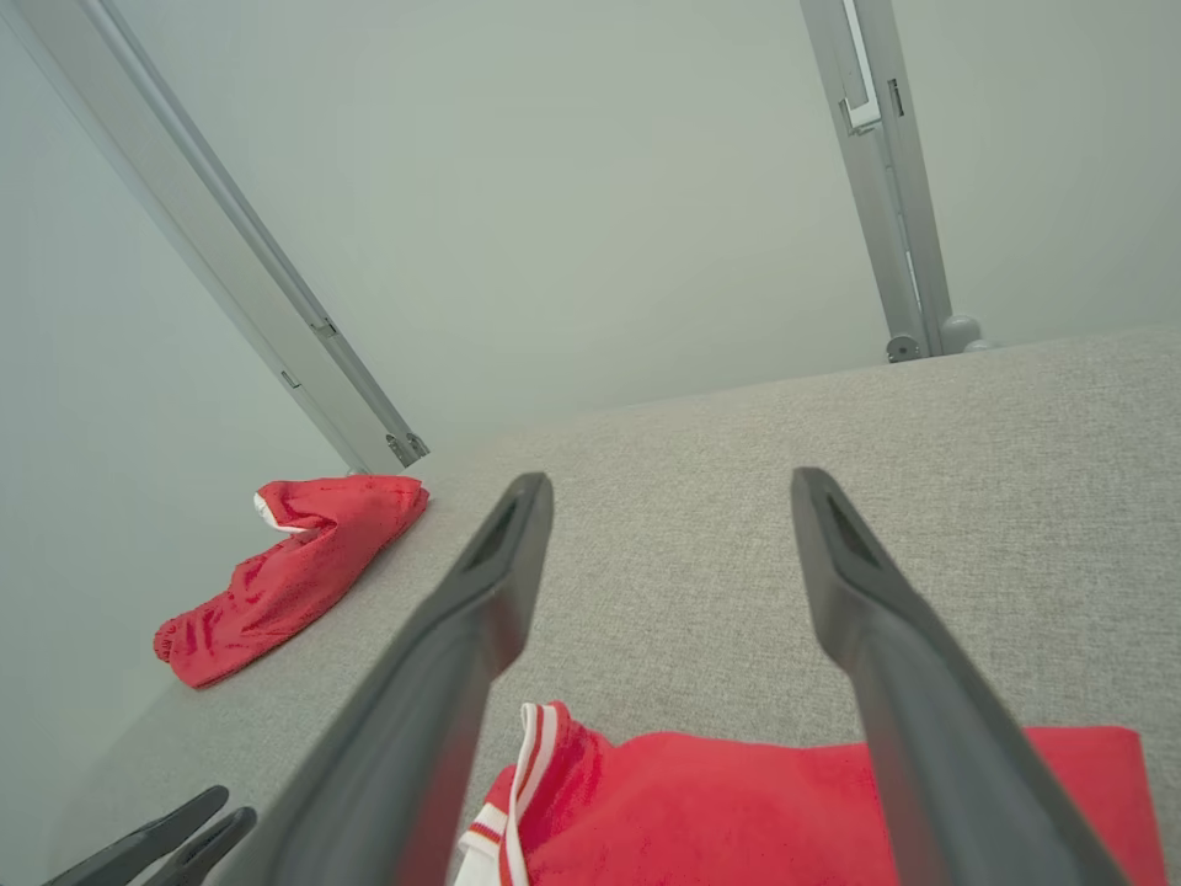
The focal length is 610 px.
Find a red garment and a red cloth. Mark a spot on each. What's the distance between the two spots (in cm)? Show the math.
Red garment: at (671, 807), depth: about 18.7 cm
Red cloth: at (348, 514), depth: about 45.1 cm
Offset across the image: about 24.0 cm
Depth offset = 45.1 - 18.7 = 26.4 cm
Straight-line distance = sqrt(offset across the image^2 + depth offset^2) = sqrt(24.0^2 + 26.4^2) = 35.7 cm
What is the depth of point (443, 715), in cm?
6.7
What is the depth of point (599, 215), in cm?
78.5
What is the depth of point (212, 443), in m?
0.96
